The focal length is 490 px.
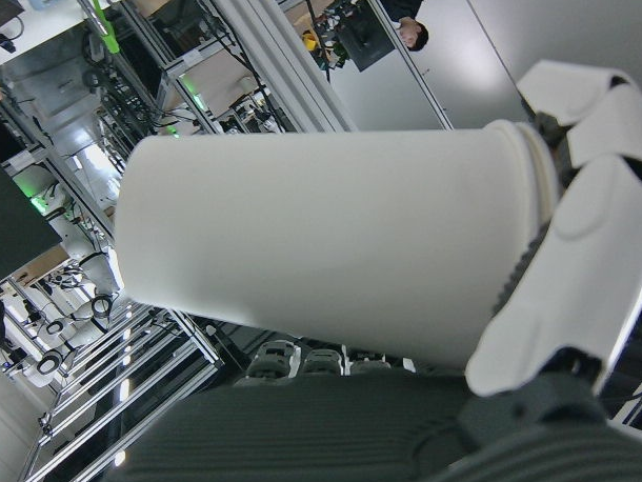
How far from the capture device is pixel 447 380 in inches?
3.84

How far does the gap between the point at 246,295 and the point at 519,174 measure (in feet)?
0.242

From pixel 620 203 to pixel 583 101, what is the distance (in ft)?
0.098

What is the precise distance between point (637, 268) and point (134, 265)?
123 mm

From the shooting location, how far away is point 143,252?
0.454ft

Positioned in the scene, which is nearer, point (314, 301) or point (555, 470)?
point (555, 470)

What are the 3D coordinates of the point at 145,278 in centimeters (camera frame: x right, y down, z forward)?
(-5.1, 1.1, 14.3)

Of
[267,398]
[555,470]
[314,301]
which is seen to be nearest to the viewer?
[555,470]

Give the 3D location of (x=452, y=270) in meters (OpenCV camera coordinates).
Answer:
(0.030, 0.007, 0.110)

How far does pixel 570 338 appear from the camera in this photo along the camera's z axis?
2.89 inches

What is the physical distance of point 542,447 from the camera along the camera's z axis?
6.4cm

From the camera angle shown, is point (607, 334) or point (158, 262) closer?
point (607, 334)

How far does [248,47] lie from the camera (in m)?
0.654

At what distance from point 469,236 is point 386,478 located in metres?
0.056

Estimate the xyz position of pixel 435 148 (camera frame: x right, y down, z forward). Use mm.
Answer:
(28, -22, 118)

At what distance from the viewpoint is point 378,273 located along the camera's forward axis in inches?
4.52

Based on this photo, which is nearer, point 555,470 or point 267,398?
point 555,470

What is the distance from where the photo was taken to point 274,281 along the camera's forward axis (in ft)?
0.409

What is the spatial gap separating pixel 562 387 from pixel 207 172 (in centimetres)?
9.9

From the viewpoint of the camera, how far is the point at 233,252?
0.126m

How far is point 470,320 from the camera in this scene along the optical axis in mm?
112

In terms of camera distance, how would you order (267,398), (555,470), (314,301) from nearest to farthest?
(555,470), (267,398), (314,301)
